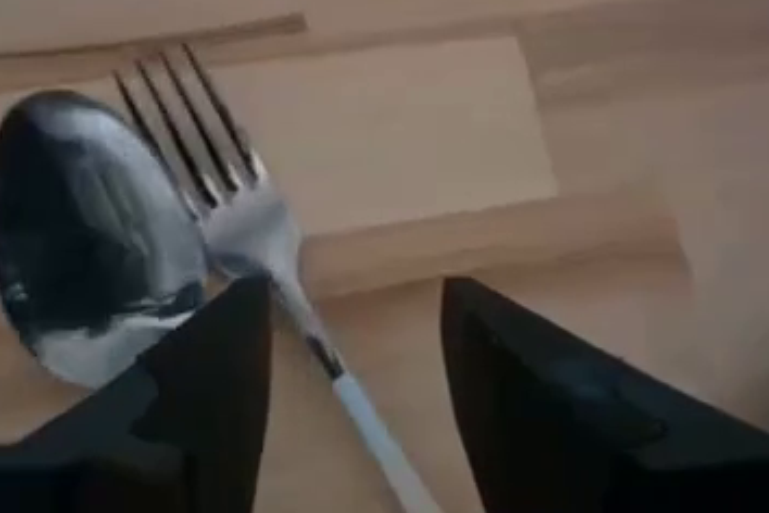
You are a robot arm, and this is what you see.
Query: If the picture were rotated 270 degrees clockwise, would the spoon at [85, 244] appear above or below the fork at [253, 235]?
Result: below
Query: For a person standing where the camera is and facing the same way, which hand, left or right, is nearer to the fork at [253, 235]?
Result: left
